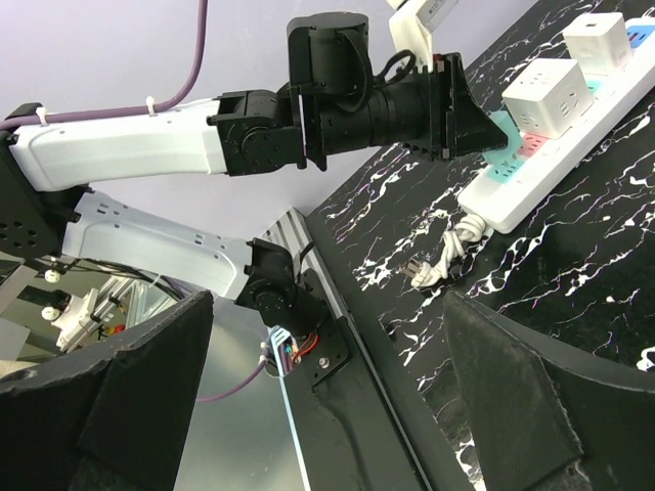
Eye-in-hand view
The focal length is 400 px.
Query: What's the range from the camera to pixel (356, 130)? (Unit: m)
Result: 0.371 m
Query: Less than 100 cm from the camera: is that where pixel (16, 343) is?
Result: no
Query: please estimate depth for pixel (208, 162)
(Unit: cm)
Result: 36.7 cm
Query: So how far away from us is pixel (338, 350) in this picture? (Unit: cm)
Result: 51.8 cm
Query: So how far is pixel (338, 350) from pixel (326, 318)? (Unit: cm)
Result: 5.8 cm
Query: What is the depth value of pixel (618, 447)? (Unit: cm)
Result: 6.0 cm
